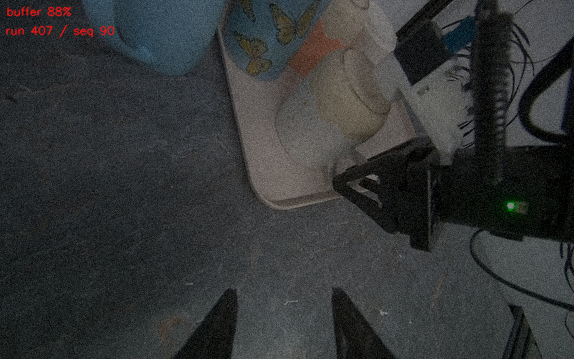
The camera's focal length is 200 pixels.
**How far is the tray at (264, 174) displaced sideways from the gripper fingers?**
From here, 19 mm left.

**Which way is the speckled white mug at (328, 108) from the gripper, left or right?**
Right!

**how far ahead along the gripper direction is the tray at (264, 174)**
I'd say 129 mm.

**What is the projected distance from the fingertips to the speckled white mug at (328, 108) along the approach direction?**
Still 125 mm.

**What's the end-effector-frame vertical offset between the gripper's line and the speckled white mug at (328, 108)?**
63 mm up.

